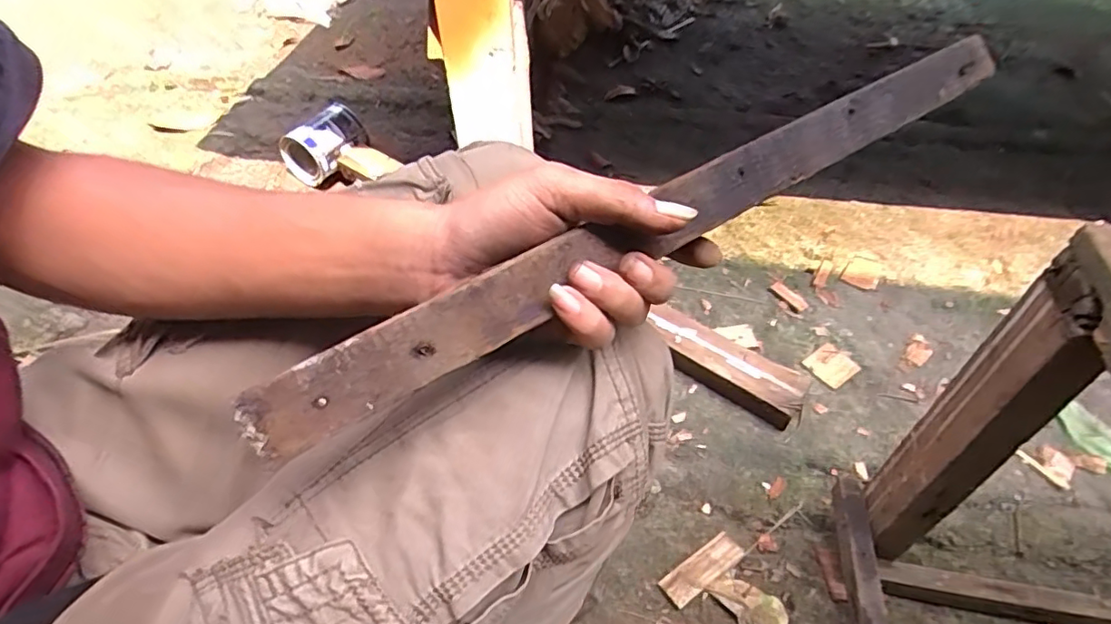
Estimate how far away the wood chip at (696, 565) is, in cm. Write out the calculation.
Opposite edges: (666, 596), (735, 541)
Real size ≈ 9.8 cm
Size in the image = sqrt((735 - 666)^2 + (596 - 541)^2) = 88 px
Focal length ≈ 590 px
Distance = focal length * real size / size in the image = 590 * 9.8 / 88 = 65.7 cm
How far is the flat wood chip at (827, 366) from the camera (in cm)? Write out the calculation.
Opposite edges: (816, 349), (846, 382)
Real size ≈ 6.4 cm
Size in the image = sqrt((846 - 816)^2 + (382 - 349)^2) = 45 px
Distance = focal length * real size / size in the image = 590 * 6.4 / 45 = 83.9 cm
